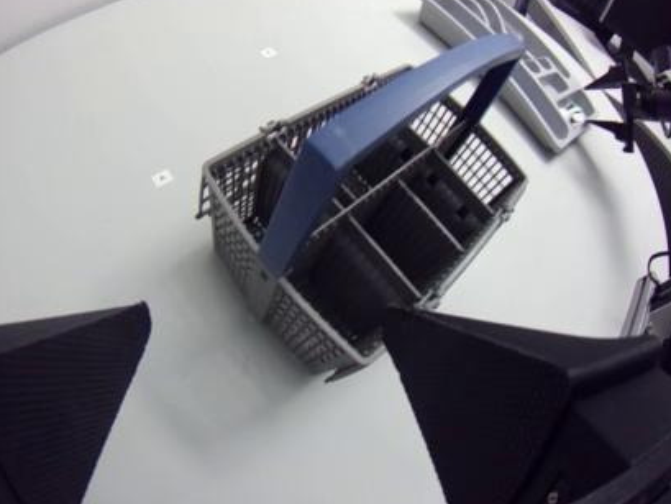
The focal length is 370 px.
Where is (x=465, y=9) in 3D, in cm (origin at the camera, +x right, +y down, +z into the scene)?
(26.0, -42.8, 54.7)

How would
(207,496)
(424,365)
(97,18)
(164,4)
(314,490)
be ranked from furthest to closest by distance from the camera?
1. (164,4)
2. (97,18)
3. (314,490)
4. (207,496)
5. (424,365)

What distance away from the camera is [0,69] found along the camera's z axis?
31.5 cm

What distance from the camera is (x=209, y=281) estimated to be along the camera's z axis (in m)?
0.299

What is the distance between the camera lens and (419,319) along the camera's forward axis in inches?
3.98

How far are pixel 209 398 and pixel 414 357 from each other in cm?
21.6

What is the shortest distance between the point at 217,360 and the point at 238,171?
0.149 m

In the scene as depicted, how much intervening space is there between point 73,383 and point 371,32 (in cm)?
60.0

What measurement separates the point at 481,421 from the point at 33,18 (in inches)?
26.55

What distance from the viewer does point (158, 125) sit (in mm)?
346

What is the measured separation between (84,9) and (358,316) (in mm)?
611

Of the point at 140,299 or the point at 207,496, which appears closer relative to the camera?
the point at 207,496

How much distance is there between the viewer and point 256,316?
0.289m

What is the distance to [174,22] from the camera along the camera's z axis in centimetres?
42.2

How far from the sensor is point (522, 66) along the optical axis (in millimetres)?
525

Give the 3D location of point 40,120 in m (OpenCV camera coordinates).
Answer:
(-0.334, -0.149, 0.307)

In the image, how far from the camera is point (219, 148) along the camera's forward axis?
1.161ft

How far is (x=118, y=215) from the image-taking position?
297 millimetres

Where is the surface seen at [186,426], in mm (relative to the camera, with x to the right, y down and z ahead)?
(-109, 138, 249)

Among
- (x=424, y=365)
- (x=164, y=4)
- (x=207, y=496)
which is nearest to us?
(x=424, y=365)

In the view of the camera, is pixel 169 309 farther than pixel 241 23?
No

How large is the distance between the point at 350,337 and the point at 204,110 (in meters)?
0.281

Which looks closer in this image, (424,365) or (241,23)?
(424,365)
